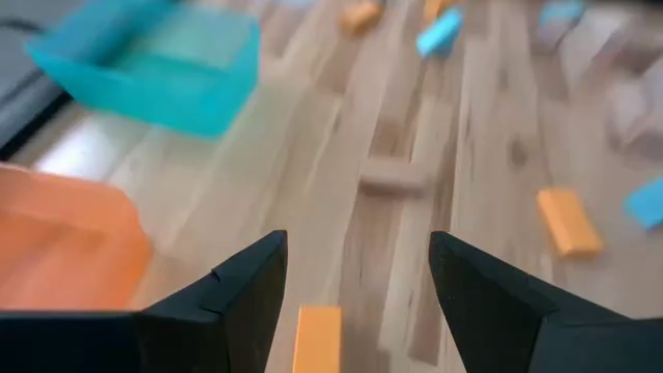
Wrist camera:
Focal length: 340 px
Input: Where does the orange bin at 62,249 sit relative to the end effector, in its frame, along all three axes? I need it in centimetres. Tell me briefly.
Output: Estimate: 23 cm to the left, 8 cm down and 14 cm forward.
